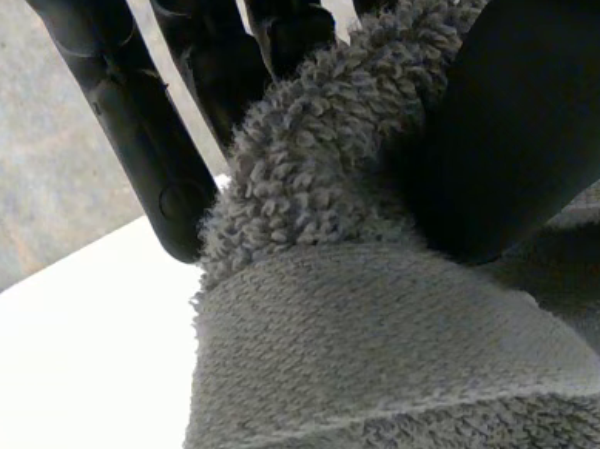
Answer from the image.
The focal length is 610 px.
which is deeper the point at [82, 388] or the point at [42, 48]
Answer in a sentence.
Out of the point at [82, 388] and the point at [42, 48], the one further from the camera is the point at [42, 48].
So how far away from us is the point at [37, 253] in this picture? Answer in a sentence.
In this image, the depth of the point at [37, 253] is roughly 70.9 centimeters.
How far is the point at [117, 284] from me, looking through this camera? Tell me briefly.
The scene depth at the point at [117, 284] is 56.9 centimeters.
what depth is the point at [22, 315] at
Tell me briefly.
The point at [22, 315] sits 61.0 centimeters from the camera.
